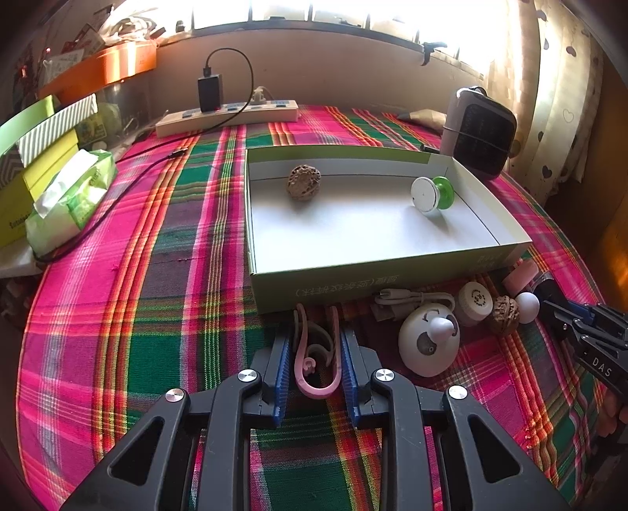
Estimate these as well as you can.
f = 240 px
So how far away from us is the point at <382, 350> in this picture? [centimeters] Number only. Answer: 13
Has the point at <485, 295> got more than 27 centimetres of space between it and the camera? Answer: No.
Tell me which of the point at <214, 127> and the point at <361, 363> is more distant from the lens. Answer: point at <214, 127>
From where this photo was taken, how far away is the point at <159, 333>? [centimeters] Number only. Answer: 12
Could you figure out which of the point at <238, 137> and the point at <159, 340> is farther away? Answer: point at <238, 137>
